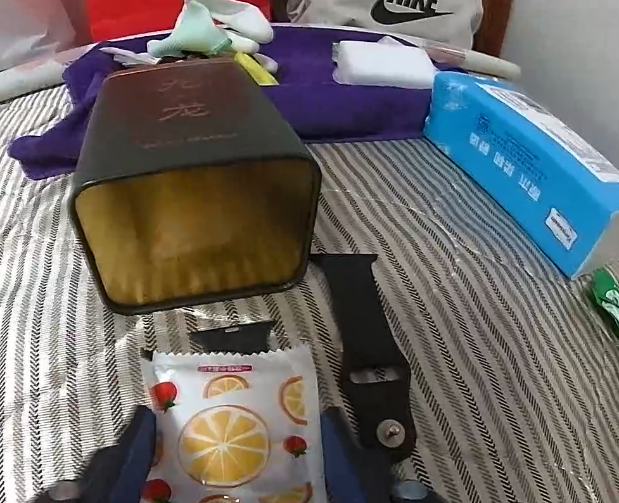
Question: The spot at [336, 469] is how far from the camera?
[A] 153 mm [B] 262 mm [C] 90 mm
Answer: [C] 90 mm

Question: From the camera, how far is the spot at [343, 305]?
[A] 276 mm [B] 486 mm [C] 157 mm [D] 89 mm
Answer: [C] 157 mm

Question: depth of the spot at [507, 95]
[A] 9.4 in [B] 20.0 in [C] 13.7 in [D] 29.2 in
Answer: [A] 9.4 in

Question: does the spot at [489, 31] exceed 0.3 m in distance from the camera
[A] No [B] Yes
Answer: [B] Yes

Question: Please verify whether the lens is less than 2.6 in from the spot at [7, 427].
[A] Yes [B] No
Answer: [B] No

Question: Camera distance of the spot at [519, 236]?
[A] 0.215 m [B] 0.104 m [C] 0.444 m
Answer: [A] 0.215 m

